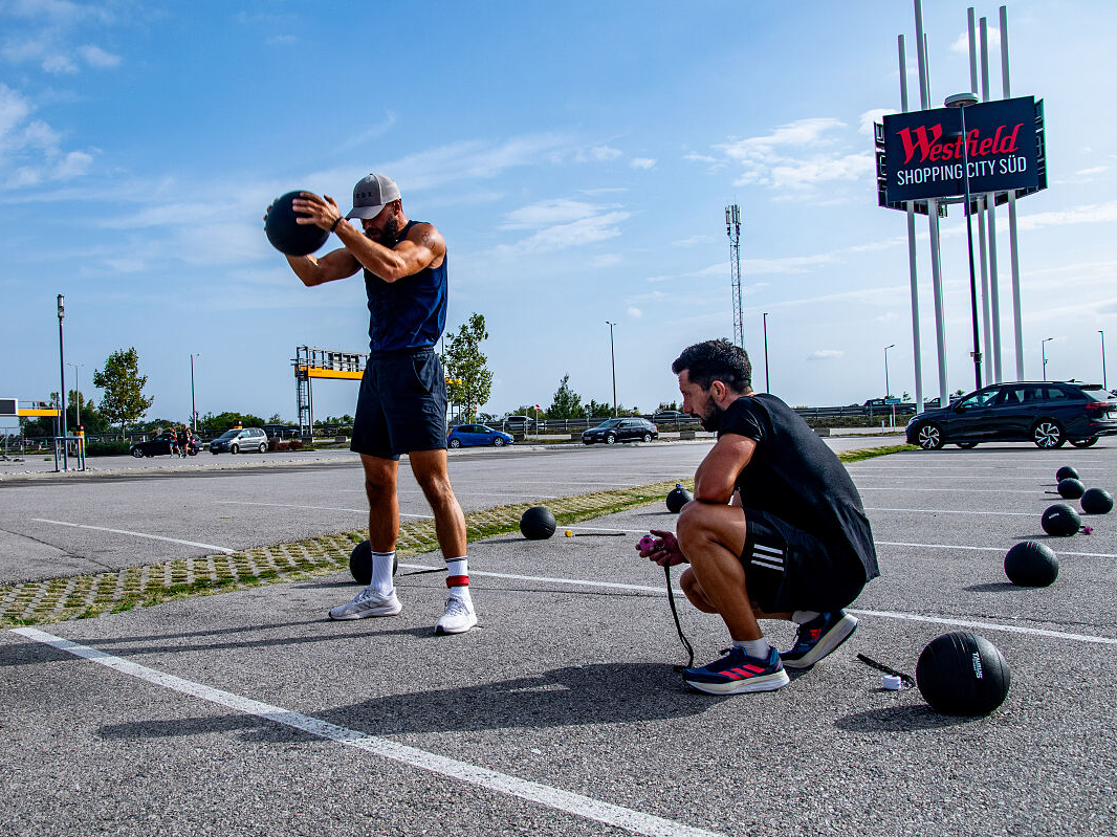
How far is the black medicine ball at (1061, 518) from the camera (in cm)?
680.9
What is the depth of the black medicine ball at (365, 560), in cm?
537.1
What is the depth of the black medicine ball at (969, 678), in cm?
276.2
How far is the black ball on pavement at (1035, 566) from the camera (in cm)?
490.2
